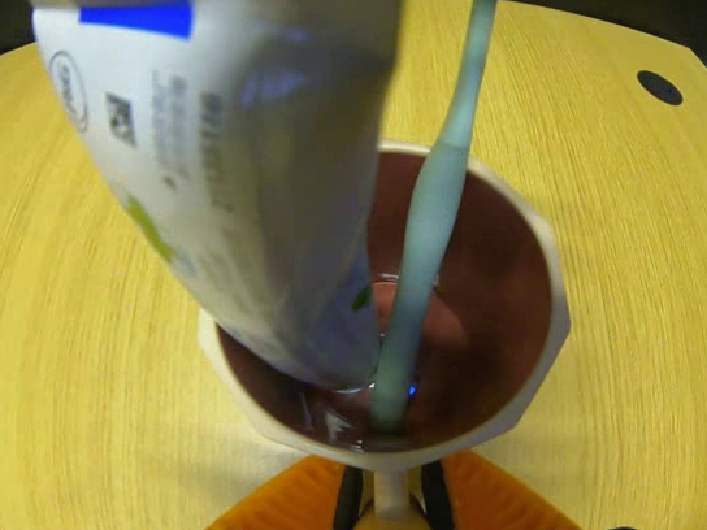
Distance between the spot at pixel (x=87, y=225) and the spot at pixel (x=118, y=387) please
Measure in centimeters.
14.8 centimeters
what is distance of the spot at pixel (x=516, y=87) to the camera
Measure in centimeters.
32.5 centimeters
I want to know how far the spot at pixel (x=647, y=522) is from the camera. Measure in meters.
0.175 meters
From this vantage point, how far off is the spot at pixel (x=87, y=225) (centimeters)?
28.5 centimeters
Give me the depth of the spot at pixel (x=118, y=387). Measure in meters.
0.236 meters
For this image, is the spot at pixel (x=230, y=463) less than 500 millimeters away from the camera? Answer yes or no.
yes
